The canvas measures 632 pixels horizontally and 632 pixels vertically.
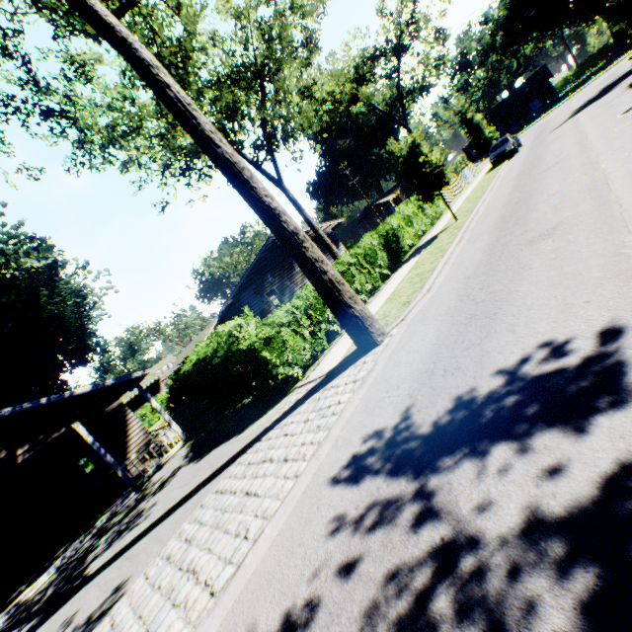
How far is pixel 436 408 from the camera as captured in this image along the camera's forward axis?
14.2 feet

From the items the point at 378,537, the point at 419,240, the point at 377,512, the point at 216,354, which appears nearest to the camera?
the point at 378,537

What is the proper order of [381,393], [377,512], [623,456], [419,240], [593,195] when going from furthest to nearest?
1. [419,240]
2. [593,195]
3. [381,393]
4. [377,512]
5. [623,456]

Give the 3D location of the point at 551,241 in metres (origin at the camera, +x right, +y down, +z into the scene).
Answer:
(4.86, -1.54, 6.52)

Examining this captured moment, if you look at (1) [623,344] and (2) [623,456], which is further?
(1) [623,344]

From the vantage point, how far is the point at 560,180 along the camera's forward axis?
9.99 metres

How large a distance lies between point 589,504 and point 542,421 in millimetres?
914

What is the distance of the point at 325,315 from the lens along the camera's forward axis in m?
11.8

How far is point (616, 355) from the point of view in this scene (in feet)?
10.4

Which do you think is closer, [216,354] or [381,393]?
[381,393]

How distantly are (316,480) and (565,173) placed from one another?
1213cm

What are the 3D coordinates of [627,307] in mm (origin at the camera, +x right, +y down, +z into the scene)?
(3557, -96, 3607)

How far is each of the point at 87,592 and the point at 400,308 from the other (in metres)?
10.3

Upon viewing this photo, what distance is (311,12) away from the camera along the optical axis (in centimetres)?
1816

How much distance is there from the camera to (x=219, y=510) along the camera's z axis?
6.07 metres

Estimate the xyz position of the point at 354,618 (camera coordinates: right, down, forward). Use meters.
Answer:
(0.32, 2.57, 2.69)

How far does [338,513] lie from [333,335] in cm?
807

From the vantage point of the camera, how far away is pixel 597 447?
2551 millimetres

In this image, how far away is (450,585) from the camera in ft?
7.93

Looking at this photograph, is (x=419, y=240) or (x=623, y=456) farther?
(x=419, y=240)

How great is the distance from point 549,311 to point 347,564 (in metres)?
4.19

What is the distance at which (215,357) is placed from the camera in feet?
33.3

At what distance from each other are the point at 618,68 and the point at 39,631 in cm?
4837
